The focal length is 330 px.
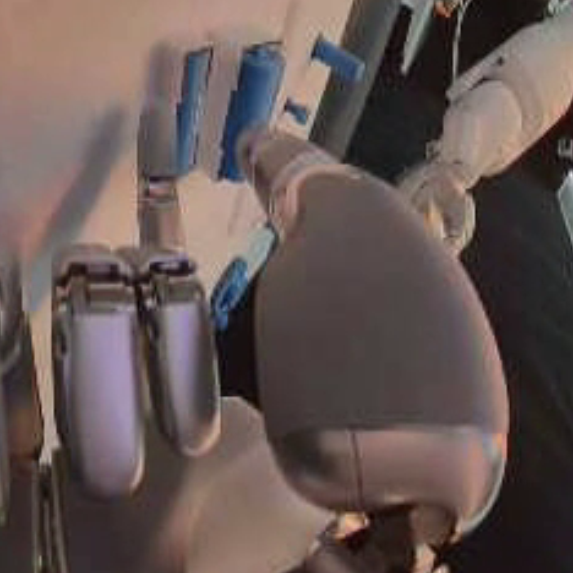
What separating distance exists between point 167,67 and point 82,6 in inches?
1.97

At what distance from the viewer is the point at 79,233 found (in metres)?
0.121

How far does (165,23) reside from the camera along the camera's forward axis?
4.05 inches

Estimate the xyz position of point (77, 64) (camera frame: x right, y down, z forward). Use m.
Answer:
(-0.065, -0.055, 0.079)

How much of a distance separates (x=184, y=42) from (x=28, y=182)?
8.0 centimetres

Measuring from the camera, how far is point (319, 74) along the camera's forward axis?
0.298 meters

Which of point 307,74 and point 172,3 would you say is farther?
point 307,74

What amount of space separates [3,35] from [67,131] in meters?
0.038

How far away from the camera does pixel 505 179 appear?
2.063 metres

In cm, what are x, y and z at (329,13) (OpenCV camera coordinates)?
(4.5, -18.4, 24.3)

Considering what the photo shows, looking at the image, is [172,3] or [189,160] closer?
[172,3]

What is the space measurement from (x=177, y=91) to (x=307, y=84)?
0.173 meters

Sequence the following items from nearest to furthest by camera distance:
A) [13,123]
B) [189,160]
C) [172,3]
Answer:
1. [13,123]
2. [172,3]
3. [189,160]

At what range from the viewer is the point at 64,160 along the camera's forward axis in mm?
95

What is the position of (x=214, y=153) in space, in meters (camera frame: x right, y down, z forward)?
(-0.038, -0.057, 0.165)

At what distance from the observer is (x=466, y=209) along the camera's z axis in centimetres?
39.6

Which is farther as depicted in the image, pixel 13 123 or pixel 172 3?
pixel 172 3

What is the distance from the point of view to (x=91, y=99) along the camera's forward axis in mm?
92

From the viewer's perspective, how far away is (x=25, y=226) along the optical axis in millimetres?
93

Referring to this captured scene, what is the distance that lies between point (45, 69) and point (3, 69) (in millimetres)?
14

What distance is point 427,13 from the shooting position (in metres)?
1.353

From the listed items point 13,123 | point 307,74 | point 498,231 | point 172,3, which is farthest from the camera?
point 498,231

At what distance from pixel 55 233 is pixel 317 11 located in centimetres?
22.4
